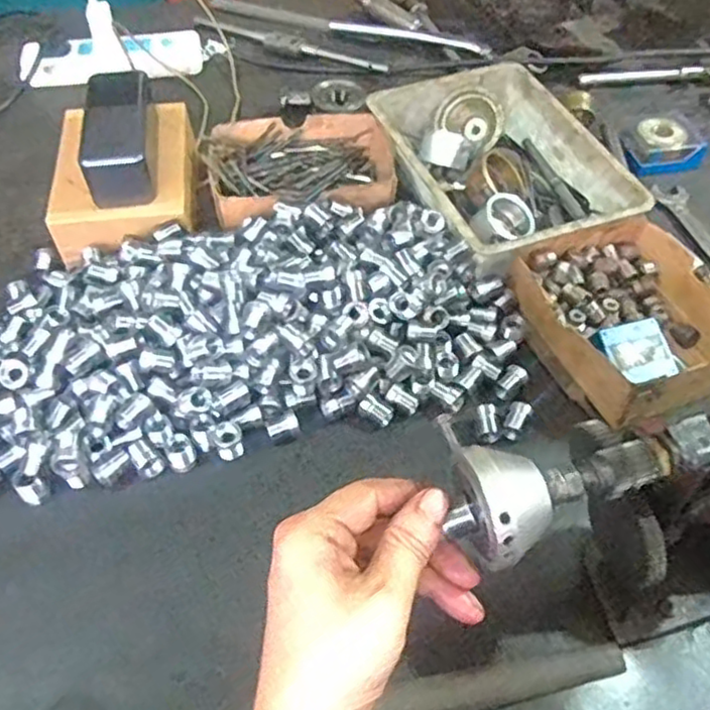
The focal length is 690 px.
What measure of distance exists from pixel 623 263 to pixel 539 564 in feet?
0.940

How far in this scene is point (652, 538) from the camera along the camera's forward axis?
0.341 metres

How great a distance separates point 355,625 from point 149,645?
0.222m

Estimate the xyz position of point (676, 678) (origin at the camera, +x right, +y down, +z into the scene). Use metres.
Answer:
(0.193, 0.194, 0.414)

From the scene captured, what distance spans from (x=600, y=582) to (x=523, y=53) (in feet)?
2.155

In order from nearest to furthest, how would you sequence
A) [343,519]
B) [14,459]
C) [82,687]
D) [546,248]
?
[343,519], [82,687], [14,459], [546,248]

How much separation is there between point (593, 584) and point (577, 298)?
241 mm

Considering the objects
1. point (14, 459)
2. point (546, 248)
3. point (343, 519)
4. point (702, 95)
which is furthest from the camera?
point (702, 95)

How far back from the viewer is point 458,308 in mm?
585

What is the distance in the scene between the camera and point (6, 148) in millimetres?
740

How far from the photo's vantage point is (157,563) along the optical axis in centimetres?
46.1

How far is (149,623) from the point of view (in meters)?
0.434

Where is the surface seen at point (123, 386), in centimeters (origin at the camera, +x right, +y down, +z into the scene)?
(-16.8, 2.3, 50.2)

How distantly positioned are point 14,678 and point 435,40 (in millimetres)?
795

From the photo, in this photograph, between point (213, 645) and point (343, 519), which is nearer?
point (343, 519)

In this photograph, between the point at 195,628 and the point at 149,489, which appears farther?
the point at 149,489

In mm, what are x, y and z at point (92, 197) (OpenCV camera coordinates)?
(-224, -134, 588)

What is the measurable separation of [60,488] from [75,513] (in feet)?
0.079

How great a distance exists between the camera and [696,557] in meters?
0.445

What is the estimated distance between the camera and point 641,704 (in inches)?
15.93

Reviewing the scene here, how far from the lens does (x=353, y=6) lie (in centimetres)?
92.8

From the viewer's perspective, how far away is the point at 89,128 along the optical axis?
579 mm

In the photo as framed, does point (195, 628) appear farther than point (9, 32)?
No
